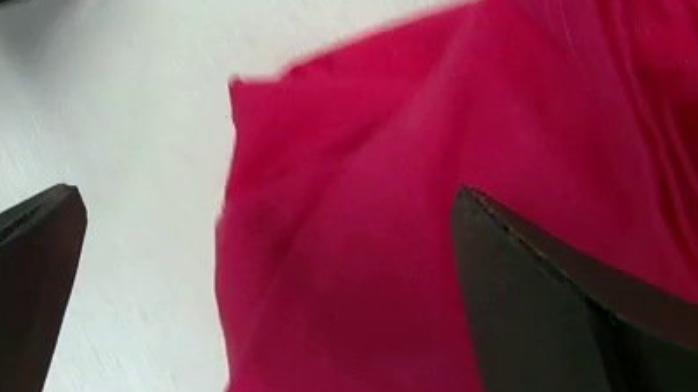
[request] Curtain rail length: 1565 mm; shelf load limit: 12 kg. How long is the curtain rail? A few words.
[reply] 1565 mm
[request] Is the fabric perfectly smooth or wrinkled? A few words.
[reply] Wrinkled, with soft creases
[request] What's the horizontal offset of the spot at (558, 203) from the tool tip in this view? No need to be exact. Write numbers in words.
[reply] right by seventy-four millimetres
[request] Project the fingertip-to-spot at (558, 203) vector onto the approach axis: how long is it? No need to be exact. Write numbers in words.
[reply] fifteen millimetres
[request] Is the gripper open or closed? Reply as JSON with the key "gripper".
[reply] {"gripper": "open"}
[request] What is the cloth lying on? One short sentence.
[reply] The cloth is lying on a white surface.
